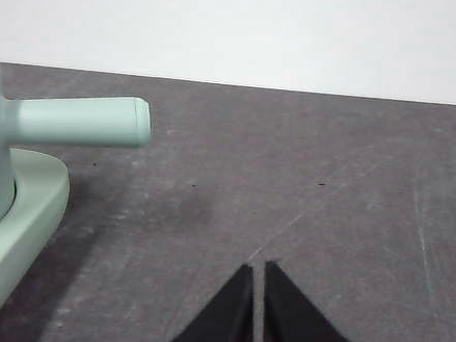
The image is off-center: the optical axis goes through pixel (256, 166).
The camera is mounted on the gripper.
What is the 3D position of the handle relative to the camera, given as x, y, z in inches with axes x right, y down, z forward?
(-4.0, -1.1, 11.1)
